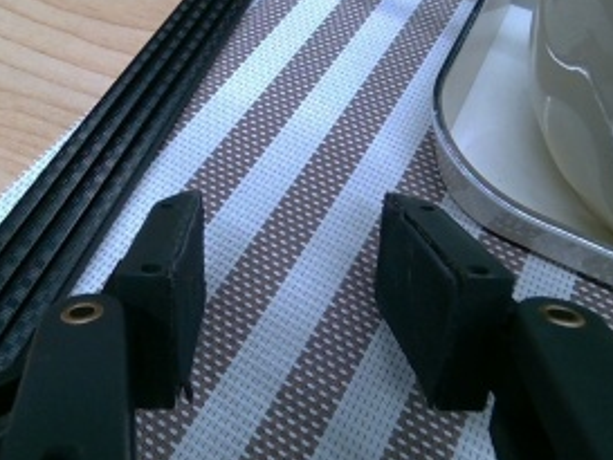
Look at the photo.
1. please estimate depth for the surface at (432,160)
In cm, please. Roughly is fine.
13
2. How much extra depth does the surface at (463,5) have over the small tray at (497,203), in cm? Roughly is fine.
6
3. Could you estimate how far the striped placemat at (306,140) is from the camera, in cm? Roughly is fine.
13
